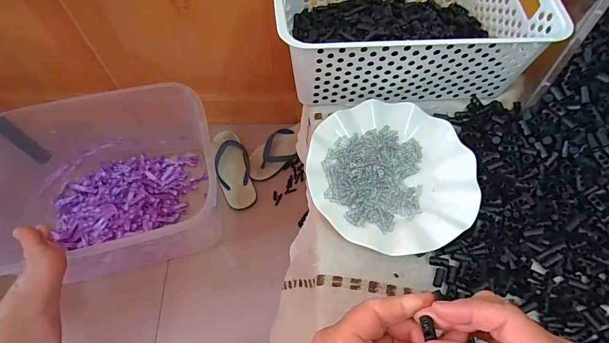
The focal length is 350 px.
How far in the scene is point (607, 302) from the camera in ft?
1.115

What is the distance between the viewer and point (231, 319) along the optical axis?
32.89 inches

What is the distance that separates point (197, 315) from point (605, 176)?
793 millimetres

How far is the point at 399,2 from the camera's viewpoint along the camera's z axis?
0.505 m

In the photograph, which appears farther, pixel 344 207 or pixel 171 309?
pixel 171 309

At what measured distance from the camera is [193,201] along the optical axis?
35.89 inches

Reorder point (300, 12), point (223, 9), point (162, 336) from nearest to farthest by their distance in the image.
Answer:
point (300, 12), point (223, 9), point (162, 336)

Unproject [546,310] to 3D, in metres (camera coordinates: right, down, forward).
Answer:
(0.232, 0.133, 0.336)

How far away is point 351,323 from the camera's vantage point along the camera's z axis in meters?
0.255

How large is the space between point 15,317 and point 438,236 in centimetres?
57.4

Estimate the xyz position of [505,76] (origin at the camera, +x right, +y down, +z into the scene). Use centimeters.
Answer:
(23.7, -11.3, 41.5)

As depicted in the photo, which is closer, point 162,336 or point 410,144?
point 410,144

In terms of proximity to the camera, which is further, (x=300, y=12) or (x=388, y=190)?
(x=300, y=12)

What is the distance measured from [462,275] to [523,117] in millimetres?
192

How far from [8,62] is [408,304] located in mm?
999

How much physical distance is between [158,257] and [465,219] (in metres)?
0.706

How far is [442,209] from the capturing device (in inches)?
14.87

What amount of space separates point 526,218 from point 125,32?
770 mm

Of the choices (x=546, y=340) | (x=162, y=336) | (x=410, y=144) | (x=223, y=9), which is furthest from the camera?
(x=162, y=336)

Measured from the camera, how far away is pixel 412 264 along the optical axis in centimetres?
36.1

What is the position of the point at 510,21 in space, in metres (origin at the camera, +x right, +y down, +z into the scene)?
(0.266, -0.194, 0.454)

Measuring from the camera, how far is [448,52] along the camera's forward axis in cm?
37.2

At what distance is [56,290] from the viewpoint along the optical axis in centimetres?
54.0
